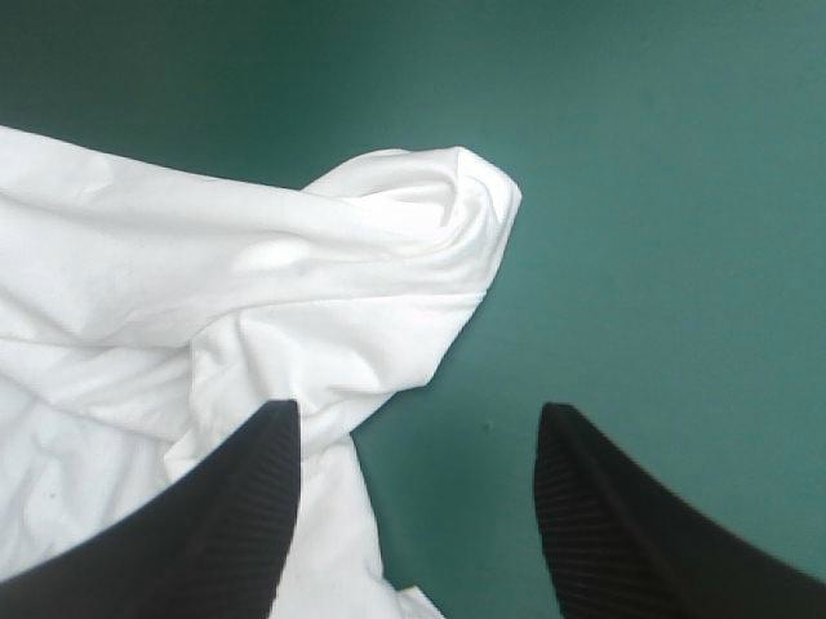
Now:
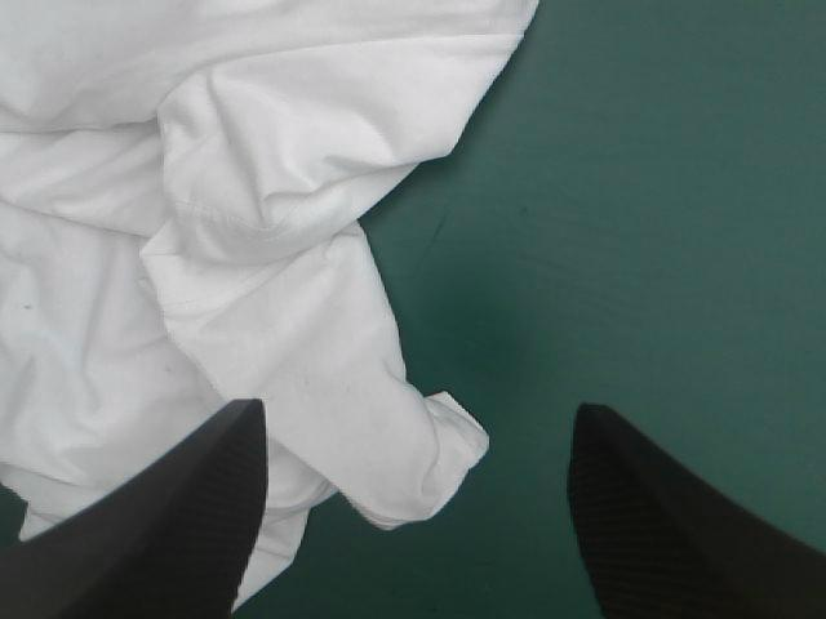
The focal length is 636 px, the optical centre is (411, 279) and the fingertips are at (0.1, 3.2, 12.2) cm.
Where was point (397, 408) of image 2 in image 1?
[373, 604]
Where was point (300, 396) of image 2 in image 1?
[291, 592]
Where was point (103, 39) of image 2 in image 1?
[151, 279]
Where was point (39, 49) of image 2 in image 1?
[93, 281]
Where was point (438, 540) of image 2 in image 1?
out of view
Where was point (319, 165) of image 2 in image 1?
[321, 393]
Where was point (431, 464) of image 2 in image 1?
out of view
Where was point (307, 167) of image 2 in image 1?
[312, 393]
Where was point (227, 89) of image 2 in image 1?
[251, 329]
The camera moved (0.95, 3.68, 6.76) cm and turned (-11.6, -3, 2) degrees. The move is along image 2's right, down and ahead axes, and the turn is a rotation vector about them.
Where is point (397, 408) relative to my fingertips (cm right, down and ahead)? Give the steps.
In image 1: (373, 604)
Lens distortion: too large to triangulate
Depth by eye ≈ 25.0 cm
Right of the camera = (x - centre x) × depth / focal length = (397 - 411) × 25.0 / 636 = -0.6 cm
Down from the camera = (y - centre y) × depth / focal length = (408 - 279) × 25.0 / 636 = 5.1 cm
From the fingertips = (right, down, depth) - fingertips = (-0.6, 5.1, 25.0) - (0.1, 3.2, 12.2) = (-0.7, 1.9, 12.8) cm
Between the fingers? no
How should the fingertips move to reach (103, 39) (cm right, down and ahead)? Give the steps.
In image 1: (151, 279)
Lens distortion: small
Corrected for the turn = (151, 279) rotated by (11.6, 3, -2) degrees = (183, 158)
Disparity in y = 158 - 39 = 119 px
Pixels from centre = 158 - 279 = -121 px
Depth = (focal length × move down - pixels from centre × move ahead) / disparity = (636 × 3.68 - (-121) × 6.76) / 119 = (2340.48 - (-817.96)) / 119 = 3158.44 / 119 = 26.5 cm
Right of the camera ≈ -12.7 cm
Down from the camera ≈ -9.9 cm
From the fingertips = (right, down, depth) - fingertips = (-12.7, -9.9, 26.5) - (0.1, 3.2, 12.2) = (-12.8, -13.1, 14.3) cm
Between the fingers? no
